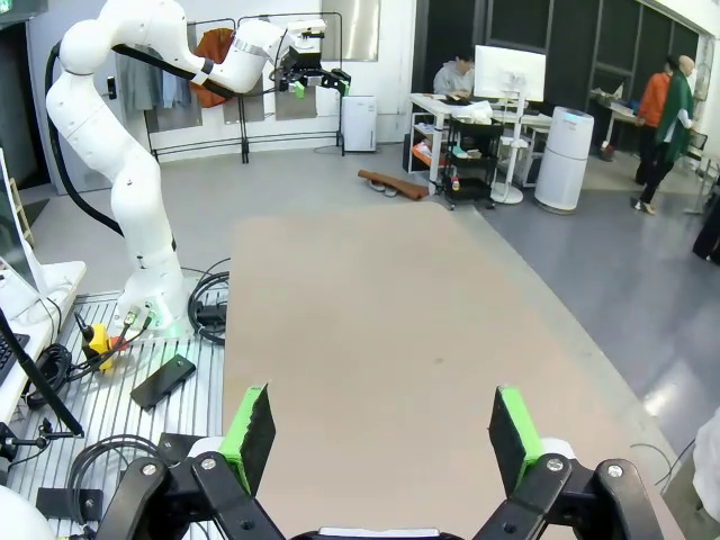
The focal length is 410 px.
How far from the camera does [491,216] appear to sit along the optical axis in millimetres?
3018

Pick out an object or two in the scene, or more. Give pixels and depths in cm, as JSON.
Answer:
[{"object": "table", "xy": [371, 326], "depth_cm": 73.2}]

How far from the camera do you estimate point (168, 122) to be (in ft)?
11.826

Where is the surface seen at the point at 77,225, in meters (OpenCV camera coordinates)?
(-2.440, -0.462, 2.889)

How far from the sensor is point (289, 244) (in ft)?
3.139

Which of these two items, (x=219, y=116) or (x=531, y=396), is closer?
(x=531, y=396)

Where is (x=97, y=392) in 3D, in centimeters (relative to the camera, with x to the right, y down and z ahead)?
(-57.6, 24.7, 73.7)

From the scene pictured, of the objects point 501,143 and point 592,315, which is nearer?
point 592,315

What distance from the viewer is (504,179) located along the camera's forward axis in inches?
131.32

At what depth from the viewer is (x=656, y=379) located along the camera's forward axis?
1.686 meters

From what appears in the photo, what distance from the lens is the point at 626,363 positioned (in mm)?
1791

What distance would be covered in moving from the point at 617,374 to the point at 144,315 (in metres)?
2.048

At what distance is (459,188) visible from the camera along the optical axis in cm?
311.0

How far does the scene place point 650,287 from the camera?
7.699ft

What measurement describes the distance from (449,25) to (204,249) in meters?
3.385

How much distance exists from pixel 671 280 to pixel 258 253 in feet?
9.687

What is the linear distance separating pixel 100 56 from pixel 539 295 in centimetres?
234.7

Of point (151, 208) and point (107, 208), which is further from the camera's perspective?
point (107, 208)
